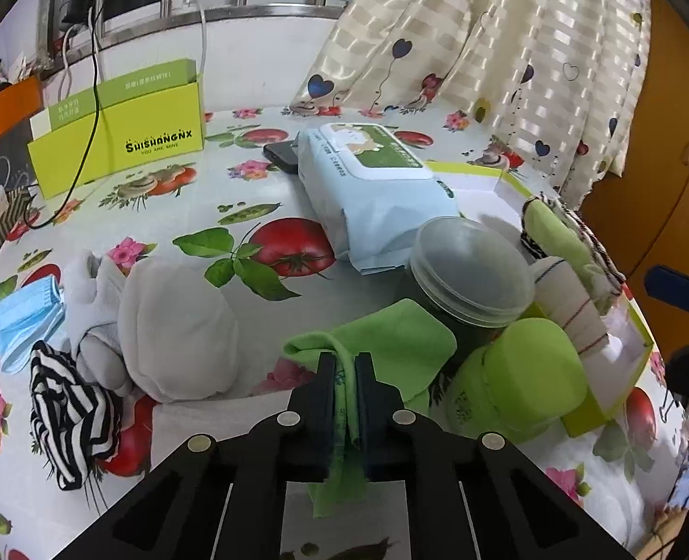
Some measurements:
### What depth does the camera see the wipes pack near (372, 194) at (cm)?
I'd say 16.7 centimetres.

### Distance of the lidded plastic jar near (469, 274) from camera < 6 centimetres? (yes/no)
No

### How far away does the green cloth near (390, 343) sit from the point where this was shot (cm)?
I'd estimate 12.9 centimetres.

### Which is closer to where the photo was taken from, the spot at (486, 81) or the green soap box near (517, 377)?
The green soap box near (517, 377) is closer to the camera.

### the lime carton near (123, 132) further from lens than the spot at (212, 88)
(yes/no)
No

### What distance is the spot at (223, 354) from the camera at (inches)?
Somewhere near 4.6 inches.

